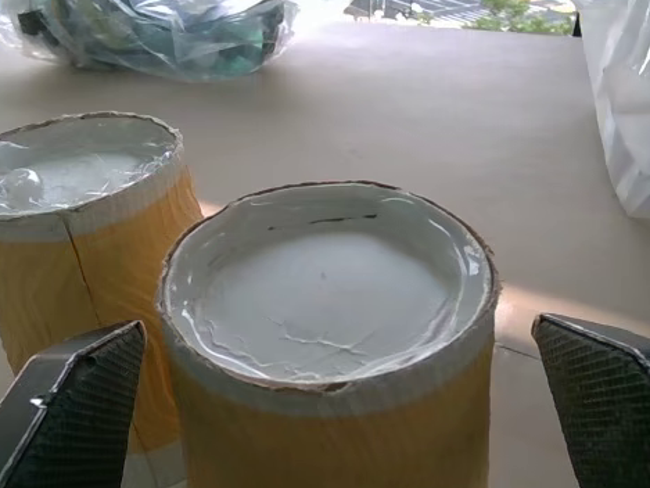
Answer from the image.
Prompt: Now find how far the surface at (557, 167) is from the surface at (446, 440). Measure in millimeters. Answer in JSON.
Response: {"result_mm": 234}

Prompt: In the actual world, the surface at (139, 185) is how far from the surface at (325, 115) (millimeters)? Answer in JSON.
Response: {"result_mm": 255}

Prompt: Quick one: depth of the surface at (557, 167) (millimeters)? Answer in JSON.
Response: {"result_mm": 279}

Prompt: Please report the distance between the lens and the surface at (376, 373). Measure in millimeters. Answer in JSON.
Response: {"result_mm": 67}

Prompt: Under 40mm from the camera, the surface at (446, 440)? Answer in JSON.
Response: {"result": false}

